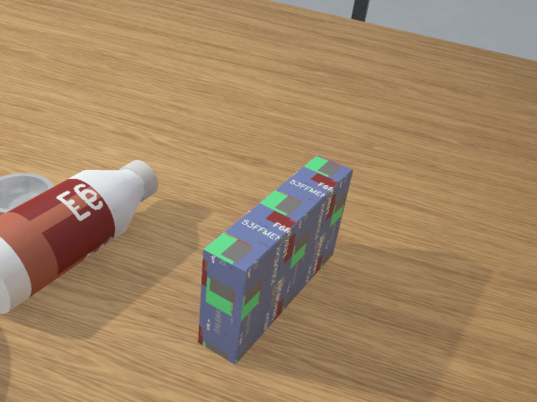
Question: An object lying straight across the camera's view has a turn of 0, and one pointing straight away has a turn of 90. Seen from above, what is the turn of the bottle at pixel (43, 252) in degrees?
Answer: 58

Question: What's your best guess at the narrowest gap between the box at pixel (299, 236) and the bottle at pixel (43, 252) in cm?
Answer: 10

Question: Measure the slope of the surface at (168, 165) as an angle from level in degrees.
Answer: 0

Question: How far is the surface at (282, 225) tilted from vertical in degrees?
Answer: 90

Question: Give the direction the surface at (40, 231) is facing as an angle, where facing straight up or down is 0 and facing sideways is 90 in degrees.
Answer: 34

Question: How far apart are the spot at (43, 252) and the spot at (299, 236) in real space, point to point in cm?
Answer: 16

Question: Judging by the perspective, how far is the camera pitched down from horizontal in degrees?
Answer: 36

